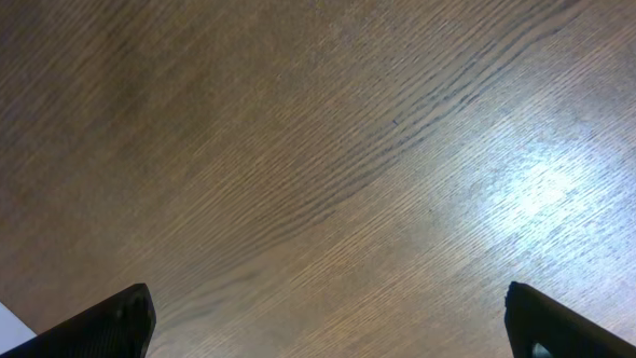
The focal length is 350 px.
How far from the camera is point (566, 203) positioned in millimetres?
254

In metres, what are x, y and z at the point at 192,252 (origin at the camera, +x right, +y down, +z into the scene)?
(-0.095, 0.056, 0.266)

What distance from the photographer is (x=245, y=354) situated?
29.1 cm

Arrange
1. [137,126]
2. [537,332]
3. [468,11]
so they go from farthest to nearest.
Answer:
[137,126]
[468,11]
[537,332]

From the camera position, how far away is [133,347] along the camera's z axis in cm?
9.0

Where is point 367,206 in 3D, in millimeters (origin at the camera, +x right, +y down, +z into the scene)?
(36, 20, 255)

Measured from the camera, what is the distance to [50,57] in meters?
0.228

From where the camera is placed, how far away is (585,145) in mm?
243

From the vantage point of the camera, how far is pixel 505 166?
247mm

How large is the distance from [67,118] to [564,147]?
1.136ft

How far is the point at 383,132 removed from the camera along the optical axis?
0.789 feet

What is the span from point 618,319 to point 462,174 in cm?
18.7

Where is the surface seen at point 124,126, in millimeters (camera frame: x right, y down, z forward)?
(-133, -36, 240)

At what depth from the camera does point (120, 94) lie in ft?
0.768

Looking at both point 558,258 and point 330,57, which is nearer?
point 330,57

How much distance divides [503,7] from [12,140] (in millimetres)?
342

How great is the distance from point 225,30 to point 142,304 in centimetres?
18.3

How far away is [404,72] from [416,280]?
0.157 m

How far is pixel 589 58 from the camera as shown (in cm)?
22.7

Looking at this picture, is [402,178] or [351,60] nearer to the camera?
[351,60]

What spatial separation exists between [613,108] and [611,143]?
25mm

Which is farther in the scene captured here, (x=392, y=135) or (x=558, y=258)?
(x=558, y=258)

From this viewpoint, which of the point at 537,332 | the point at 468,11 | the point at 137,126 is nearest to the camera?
the point at 537,332
